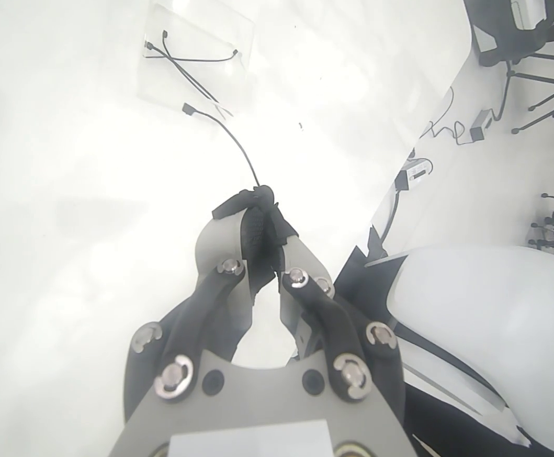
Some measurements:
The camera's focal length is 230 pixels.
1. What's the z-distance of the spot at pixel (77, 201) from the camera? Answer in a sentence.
The spot at pixel (77, 201) has a depth from the camera of 20 cm.
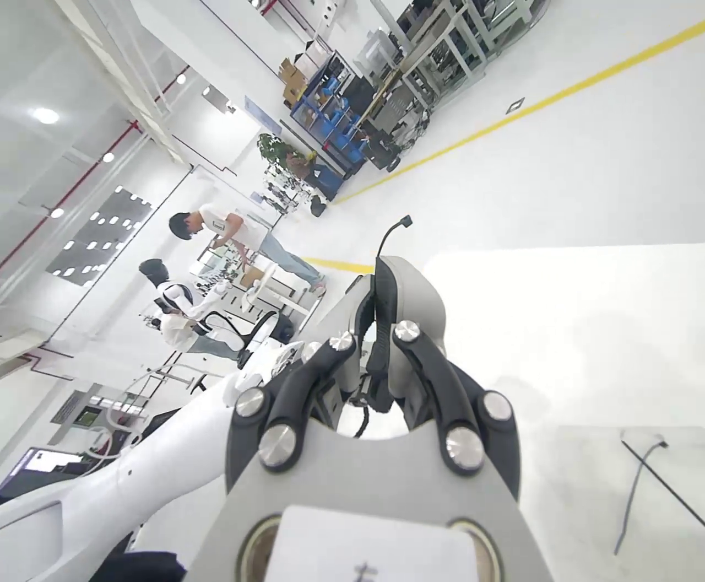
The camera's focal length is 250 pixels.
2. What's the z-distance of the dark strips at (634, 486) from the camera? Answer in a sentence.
The dark strips at (634, 486) has a depth from the camera of 20 cm.
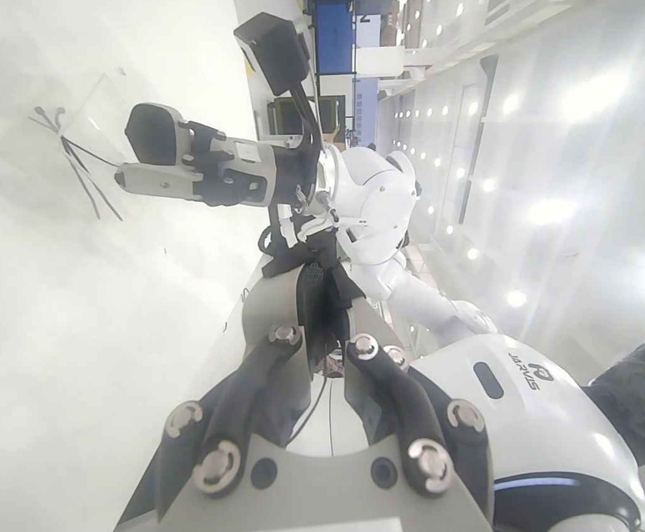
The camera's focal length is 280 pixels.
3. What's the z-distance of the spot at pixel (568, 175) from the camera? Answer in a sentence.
The spot at pixel (568, 175) has a depth from the camera of 390 cm.
